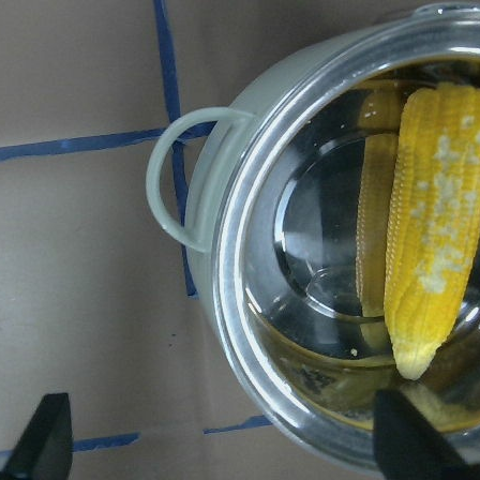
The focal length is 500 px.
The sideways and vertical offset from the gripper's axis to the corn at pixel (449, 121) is 136 mm to the right and 102 mm up.
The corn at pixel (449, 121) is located 210 mm from the end effector's fingertips.
